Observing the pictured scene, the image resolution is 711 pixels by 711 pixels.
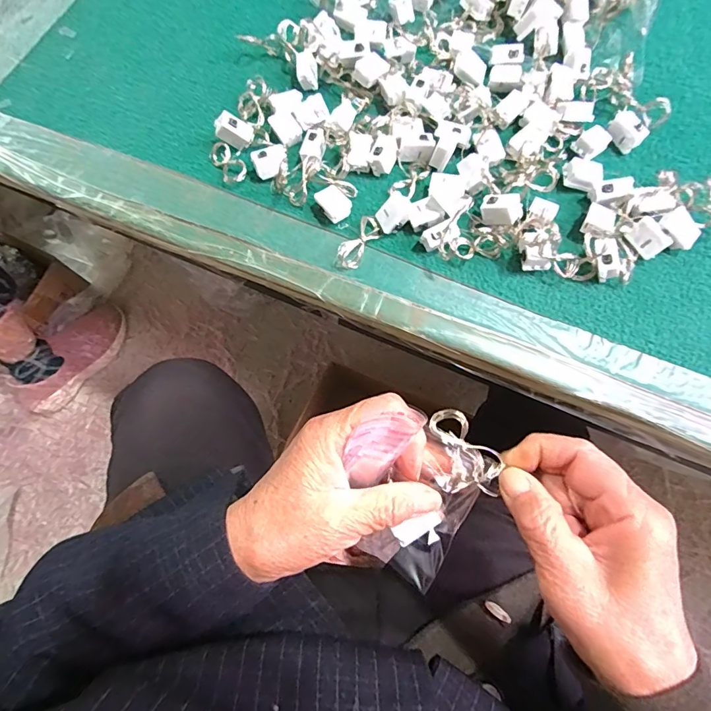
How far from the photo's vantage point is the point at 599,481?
21.5 centimetres

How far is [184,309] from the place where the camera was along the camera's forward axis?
971 millimetres

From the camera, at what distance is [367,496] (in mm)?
228

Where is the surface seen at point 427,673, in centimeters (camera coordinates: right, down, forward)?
(3.4, 15.0, 20.7)

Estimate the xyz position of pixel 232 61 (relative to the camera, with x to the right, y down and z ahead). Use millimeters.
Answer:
(-115, -276, 411)

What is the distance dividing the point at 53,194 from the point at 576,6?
1.598 feet

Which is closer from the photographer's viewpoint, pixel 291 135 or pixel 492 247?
pixel 492 247

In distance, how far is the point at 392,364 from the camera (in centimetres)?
92.0

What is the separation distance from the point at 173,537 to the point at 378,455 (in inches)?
4.60

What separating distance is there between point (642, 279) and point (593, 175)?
0.293ft

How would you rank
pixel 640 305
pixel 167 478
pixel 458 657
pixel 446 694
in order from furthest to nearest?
pixel 167 478
pixel 640 305
pixel 458 657
pixel 446 694

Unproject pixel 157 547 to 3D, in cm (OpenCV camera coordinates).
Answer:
(-10.5, 10.1, 23.2)

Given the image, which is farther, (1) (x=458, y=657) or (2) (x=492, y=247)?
(2) (x=492, y=247)

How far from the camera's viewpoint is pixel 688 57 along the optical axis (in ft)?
1.279

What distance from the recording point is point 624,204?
0.327 m

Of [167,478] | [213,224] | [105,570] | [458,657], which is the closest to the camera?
[105,570]

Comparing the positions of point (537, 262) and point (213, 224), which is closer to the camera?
point (537, 262)

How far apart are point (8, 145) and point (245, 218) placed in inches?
9.29

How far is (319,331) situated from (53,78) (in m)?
0.581

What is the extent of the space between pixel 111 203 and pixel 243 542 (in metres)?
0.313

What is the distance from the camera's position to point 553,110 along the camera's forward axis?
0.355 metres

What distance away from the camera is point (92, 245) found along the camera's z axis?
1.048 m

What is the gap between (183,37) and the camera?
420mm
